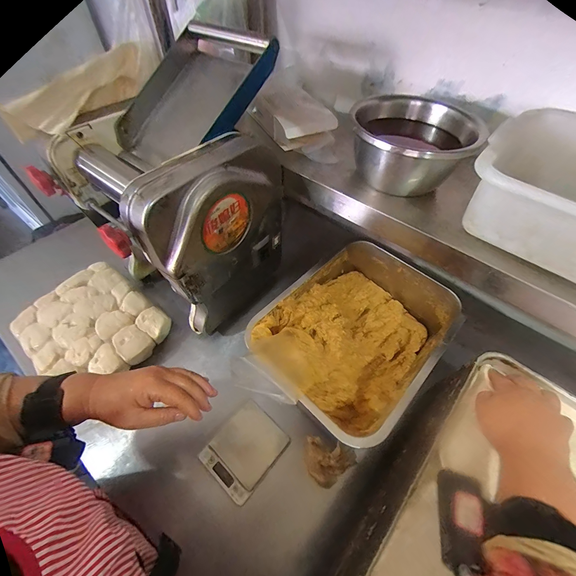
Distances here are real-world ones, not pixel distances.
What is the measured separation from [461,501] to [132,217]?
45.3 cm

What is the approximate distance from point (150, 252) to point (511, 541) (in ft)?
1.55

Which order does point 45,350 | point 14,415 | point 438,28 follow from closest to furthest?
point 14,415
point 438,28
point 45,350

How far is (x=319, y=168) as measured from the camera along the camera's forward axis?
507mm

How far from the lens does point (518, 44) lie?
1.389 ft

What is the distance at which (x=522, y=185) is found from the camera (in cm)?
31.2

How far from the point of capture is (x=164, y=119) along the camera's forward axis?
0.51 metres

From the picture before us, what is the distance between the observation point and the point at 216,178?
372 mm

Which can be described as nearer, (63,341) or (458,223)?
(458,223)

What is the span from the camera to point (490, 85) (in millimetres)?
474

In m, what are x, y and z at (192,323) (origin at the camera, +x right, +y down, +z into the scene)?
(-0.196, 0.073, 0.572)

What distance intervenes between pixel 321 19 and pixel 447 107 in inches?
15.01

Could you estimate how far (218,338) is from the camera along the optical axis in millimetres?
616

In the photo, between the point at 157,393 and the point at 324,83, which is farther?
the point at 324,83

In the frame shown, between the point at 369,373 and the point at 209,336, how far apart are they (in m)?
0.35

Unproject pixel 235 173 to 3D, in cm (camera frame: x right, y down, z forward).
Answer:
(-7.4, -16.2, 39.3)

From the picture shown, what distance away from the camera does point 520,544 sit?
204 mm

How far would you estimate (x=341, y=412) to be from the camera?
457 millimetres

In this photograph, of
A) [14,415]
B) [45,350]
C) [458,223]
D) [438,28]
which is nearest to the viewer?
[14,415]

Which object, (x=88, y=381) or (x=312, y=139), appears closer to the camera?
(x=88, y=381)

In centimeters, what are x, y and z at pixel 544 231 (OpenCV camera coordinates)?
(29.0, -6.4, 31.4)

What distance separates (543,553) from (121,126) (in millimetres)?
683

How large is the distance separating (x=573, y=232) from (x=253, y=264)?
0.47 meters
